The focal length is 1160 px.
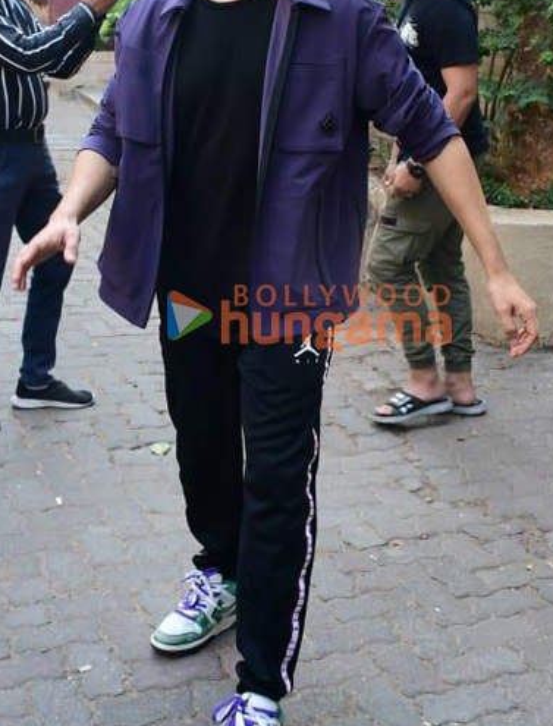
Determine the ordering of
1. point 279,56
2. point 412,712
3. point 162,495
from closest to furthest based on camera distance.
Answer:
1. point 279,56
2. point 412,712
3. point 162,495

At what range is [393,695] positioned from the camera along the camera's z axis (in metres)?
3.04

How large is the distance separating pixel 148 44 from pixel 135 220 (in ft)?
1.33

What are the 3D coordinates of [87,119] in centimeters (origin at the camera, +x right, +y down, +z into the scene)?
(-230, -296, 1410)

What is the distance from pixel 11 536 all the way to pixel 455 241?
85.4 inches

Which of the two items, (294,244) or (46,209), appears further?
(46,209)

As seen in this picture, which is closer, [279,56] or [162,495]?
[279,56]

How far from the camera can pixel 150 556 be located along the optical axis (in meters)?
3.73

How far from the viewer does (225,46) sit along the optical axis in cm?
258

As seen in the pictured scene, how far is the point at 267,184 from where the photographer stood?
8.44ft

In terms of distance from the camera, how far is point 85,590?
11.6 ft

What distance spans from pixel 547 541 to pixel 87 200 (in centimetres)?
199

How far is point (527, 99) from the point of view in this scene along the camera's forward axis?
19.0 ft

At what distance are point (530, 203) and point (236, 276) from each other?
3.60 m

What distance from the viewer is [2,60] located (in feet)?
14.2

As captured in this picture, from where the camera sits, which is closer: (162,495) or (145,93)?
(145,93)

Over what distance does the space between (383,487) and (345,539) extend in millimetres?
439

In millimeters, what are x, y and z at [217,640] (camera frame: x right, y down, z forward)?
(-162, 770, 3251)

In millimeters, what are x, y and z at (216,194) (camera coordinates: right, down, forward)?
(-138, -387, 2651)

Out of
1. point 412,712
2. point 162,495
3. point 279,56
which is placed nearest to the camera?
point 279,56

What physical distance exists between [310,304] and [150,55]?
26.7 inches

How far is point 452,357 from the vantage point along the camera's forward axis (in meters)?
4.85

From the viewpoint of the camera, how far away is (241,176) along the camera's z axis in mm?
2612
